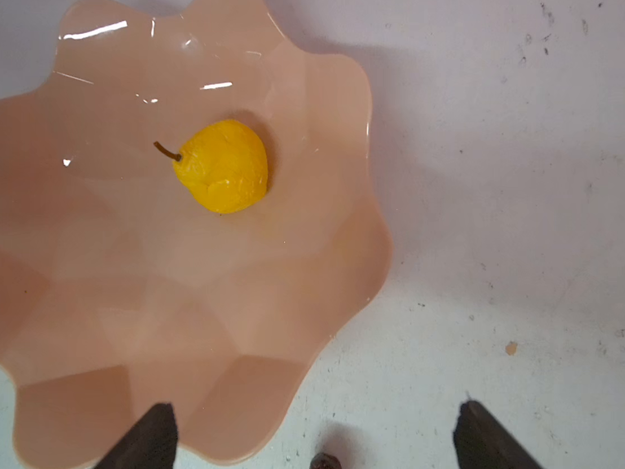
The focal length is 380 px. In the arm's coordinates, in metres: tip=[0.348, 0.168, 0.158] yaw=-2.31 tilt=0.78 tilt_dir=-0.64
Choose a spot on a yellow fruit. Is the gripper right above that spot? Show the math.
Yellow fruit: at (222, 167)
Where the gripper would land: (337, 370)
Error right in the image ≈ -0.060 m
Error up in the image ≈ 0.103 m
Image right, in the arm's axes = (cos(yaw), sin(yaw)) = (cos(-2.31), sin(-2.31)) = (-0.674, -0.739)
Image up, in the arm's axes = (-sin(yaw), cos(yaw)) = (0.739, -0.674)
Move = error right * image right + error up * image up = -0.060 * (-0.674, -0.739) + 0.103 * (0.739, -0.674) = (0.117, -0.025) m
Target = tip + move = (0.348, 0.168) + (0.117, -0.025) = (0.465, 0.143) m
Distance to move = sqrt(0.117^2 + (-0.025)^2) = 0.120 m
Lined up (within 0.02 m)? 0.120 >= 0.02, so no
